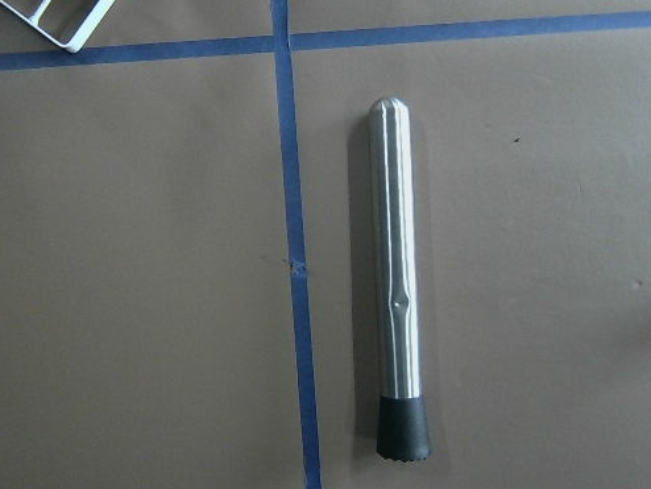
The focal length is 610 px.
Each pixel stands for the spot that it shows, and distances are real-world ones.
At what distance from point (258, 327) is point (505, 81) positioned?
209mm

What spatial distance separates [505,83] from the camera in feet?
1.209

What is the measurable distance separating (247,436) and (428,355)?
4.75 inches

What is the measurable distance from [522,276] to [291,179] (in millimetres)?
151

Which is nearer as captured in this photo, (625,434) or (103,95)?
(103,95)

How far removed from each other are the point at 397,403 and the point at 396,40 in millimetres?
212

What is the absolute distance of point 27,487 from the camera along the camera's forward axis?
1.199 ft

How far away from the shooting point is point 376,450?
1.239 ft

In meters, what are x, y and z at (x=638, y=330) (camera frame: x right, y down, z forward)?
(0.191, 0.052, 0.383)

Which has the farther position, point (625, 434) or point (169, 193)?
point (625, 434)

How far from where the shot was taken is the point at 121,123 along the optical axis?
14.03 inches

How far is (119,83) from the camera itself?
13.97 inches

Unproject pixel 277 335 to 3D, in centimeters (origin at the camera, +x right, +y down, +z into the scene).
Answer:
(-2.9, 5.5, 37.0)

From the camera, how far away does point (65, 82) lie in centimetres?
35.3

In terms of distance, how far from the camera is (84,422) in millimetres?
365

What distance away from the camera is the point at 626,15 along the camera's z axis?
370 millimetres

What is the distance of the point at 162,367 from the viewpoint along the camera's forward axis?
0.367 metres

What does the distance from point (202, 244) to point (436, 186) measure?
0.475ft

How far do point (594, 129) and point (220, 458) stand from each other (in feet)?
0.984

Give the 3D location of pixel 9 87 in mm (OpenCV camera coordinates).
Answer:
(-186, -92, 351)

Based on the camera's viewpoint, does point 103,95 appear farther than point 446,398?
No
